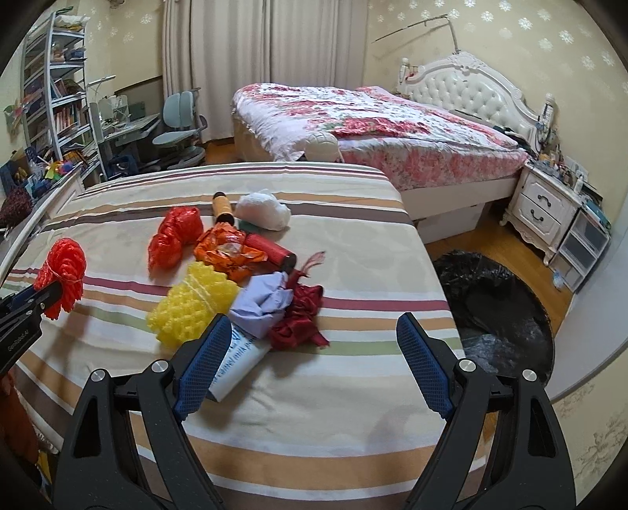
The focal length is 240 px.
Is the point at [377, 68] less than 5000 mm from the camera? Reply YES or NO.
YES
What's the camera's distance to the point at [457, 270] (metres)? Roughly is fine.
0.35 m, roughly.
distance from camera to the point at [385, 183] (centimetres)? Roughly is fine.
39 cm from the camera.
